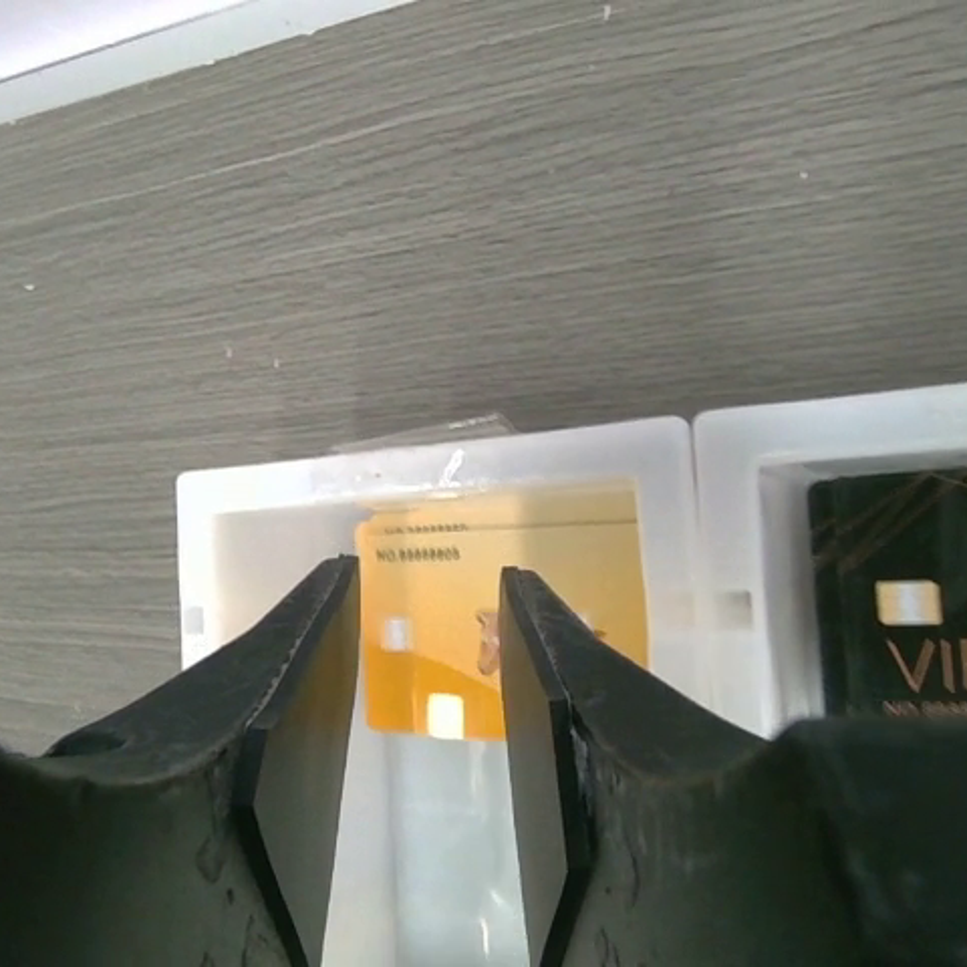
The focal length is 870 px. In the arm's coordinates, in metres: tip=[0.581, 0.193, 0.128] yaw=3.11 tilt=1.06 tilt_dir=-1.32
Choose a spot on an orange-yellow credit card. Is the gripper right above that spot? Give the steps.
Orange-yellow credit card: at (436, 544)
Spot straight below the gripper: (597, 585)
Error right in the picture ≈ -0.022 m
Error up in the picture ≈ 0.009 m
Picture right, in the arm's axes = (cos(yaw), sin(yaw)) = (cos(3.11), sin(3.11)) = (-1.000, 0.032)
Picture up, in the arm's axes = (-sin(yaw), cos(yaw)) = (-0.032, -1.000)
Move = error right × picture right + error up × picture up = -0.022 × (-1.000, 0.032) + 0.009 × (-0.032, -1.000) = (0.022, -0.010) m
Target = tip + move = (0.581, 0.193) + (0.022, -0.010) = (0.603, 0.183) m
Length of the move = √(0.022² + (-0.010)²) = 0.024 m
Lined up (within 0.02 m)? 0.024 ≥ 0.02, so no
